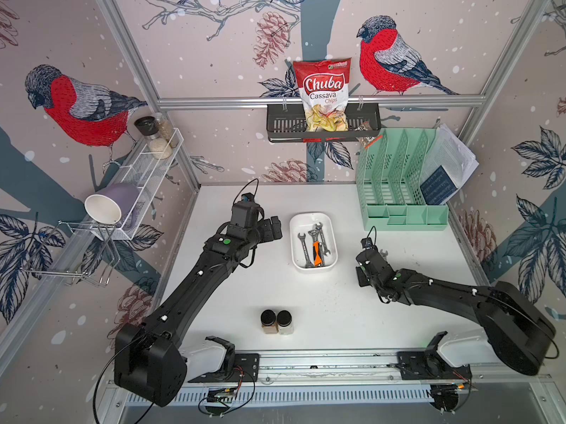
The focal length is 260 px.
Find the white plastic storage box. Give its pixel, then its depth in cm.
(301, 222), 106.2 cm
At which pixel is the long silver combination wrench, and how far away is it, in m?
(309, 264), 0.960 m
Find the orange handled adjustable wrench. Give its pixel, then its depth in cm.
(317, 252), 97.9 cm
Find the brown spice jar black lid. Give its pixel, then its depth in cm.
(268, 317), 75.0 cm
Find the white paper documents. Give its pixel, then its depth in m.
(447, 149), 1.003 m
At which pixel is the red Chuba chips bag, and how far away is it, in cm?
(325, 103), 85.7 cm
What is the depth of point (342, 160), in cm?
121.8
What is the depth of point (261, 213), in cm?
64.3
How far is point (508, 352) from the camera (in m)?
0.438
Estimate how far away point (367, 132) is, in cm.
91.7
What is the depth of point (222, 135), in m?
1.096
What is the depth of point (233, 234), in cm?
61.3
